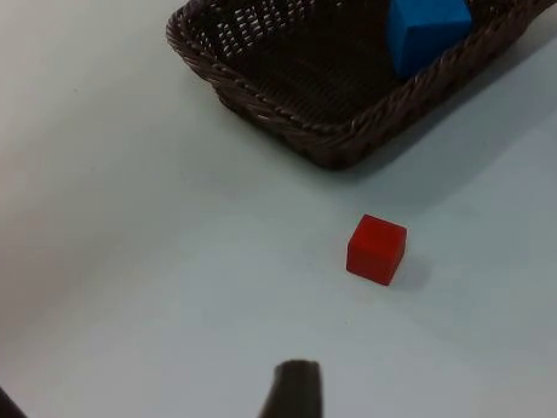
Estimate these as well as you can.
farther from viewpoint the surface at (x=484, y=158) vs the surface at (x=34, y=396) - the surface at (x=484, y=158)
depth reading for the basket seen at (x=283, y=119) - 48.9 cm
estimated depth of the cube seen at (x=429, y=22) - 54.5 cm
farther from lens, the surface at (x=539, y=0) or the surface at (x=217, y=309) - the surface at (x=539, y=0)
measured depth of the surface at (x=55, y=201) - 53.2 cm
distance from camera to the surface at (x=382, y=138) - 53.0 cm
the surface at (x=510, y=212) depth value - 51.0 cm
